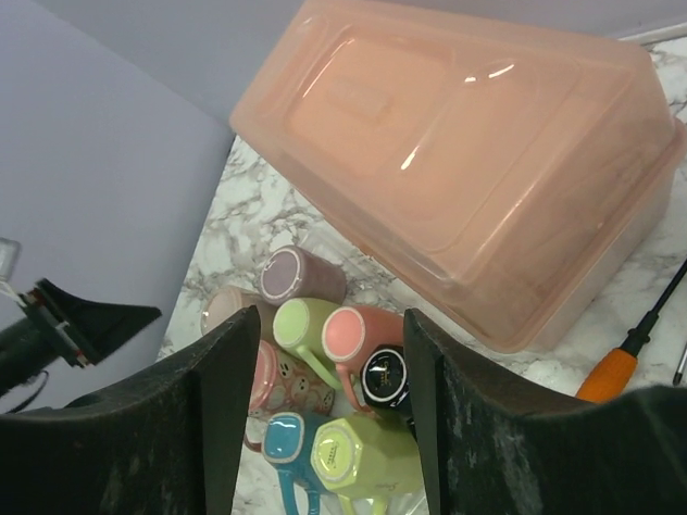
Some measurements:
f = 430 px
In this picture, how far from the camera is point (x=371, y=281)?
Options: 572 mm | 1076 mm
572 mm
Tell me the distance from the camera to point (x=198, y=285).
Options: 838 mm | 259 mm | 466 mm
838 mm
How long would a straight line from point (x=371, y=281) to point (x=180, y=380) be?
Options: 1044 mm | 493 mm
493 mm
